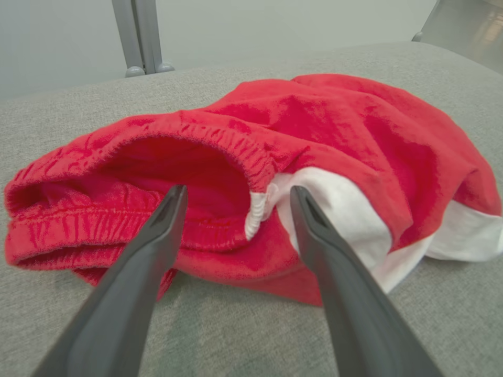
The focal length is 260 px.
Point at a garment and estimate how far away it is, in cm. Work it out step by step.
Pixel: (341, 136)
Edges: (8, 222), (492, 171)
Size in the image = √((492 − 8)² + (222 − 171)²) = 487 px
Actual size ≈ 23.6 cm
Distance from the camera = focal length × actual size ÷ size in the image = 260 × 23.6 ÷ 487 = 12.6 cm
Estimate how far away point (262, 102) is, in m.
0.143
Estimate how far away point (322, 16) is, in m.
0.662
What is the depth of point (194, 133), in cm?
9.5
